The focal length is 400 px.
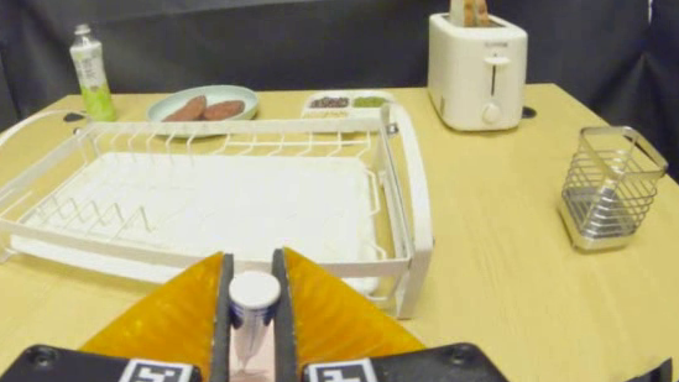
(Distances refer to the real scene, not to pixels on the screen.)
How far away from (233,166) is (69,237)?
25.0 centimetres

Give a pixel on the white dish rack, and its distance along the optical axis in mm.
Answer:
[197,200], 421 mm

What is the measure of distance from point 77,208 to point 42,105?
75.3cm

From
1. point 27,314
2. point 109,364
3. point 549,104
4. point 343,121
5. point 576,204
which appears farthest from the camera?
point 549,104

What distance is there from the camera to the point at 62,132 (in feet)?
1.949

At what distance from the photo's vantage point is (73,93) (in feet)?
2.792

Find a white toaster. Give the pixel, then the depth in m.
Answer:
[476, 71], 0.520 m

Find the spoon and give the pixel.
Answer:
(255,298)

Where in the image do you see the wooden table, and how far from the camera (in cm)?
(506, 287), 31.3 cm

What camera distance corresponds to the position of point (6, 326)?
0.744 ft

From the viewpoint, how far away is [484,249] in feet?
1.184

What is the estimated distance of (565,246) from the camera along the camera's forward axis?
34.6 centimetres

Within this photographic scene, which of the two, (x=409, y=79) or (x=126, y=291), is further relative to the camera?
(x=409, y=79)

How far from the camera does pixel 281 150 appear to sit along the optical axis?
535 millimetres

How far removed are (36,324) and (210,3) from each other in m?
0.796

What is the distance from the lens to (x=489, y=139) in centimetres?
55.5

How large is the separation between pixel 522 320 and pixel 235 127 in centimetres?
40.7

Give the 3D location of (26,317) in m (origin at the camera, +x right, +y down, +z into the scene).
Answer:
(-0.244, 0.145, 0.243)

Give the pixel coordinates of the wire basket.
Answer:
(610,188)

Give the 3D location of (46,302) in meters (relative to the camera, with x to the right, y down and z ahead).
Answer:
(-0.236, 0.130, 0.264)

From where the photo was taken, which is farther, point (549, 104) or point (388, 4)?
point (388, 4)

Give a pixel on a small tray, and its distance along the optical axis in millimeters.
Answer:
[346, 103], 698 millimeters

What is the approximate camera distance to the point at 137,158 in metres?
0.489
